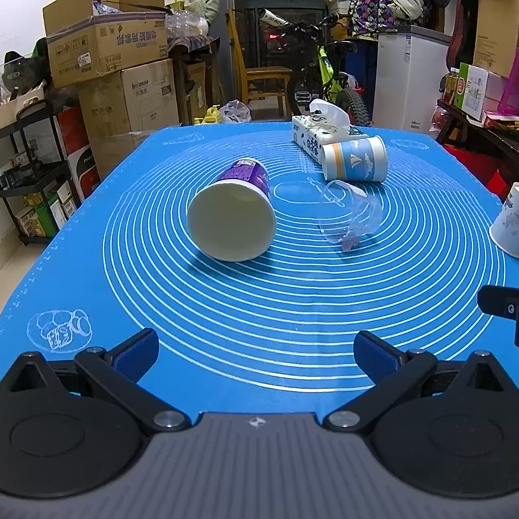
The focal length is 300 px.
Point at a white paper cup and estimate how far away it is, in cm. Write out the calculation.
Location: (229, 215)
Endpoints: (187, 219), (270, 204)
Size in pixels = √((270 - 187)² + (219 - 204)²) = 84 px
Real size ≈ 7.7 cm
Depth = focal length · real size / size in pixels = 300 · 7.7 / 84 = 27.5 cm
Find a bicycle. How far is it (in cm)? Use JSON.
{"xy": [329, 85], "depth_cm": 110.3}
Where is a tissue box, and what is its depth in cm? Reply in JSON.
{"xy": [313, 130], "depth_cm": 44.4}
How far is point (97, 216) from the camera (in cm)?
37.0
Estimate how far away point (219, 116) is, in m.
1.725
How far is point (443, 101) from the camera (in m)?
1.059
